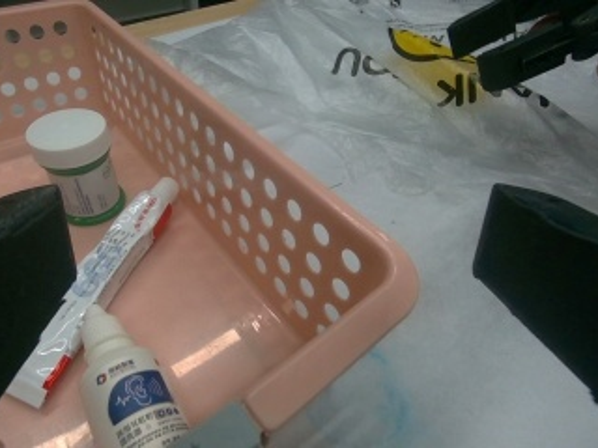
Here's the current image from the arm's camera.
Pushing the white-capped bottle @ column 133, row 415 to the white-lidded jar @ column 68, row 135 moves it, in depth from the camera, farther
Horizontal centring requires the white-lidded jar to move toward the right.
the location of the pink perforated basket @ column 271, row 284 relative to the white-capped bottle @ column 133, row 415, in camera left/right, up/down, forward/back: 4.9 cm right, 3.6 cm up and 5.5 cm forward
The direction the small tube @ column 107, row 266 must move sideways to be horizontally centred in the image is right.
Vertical direction in the photo, the small tube to the white-capped bottle: down.
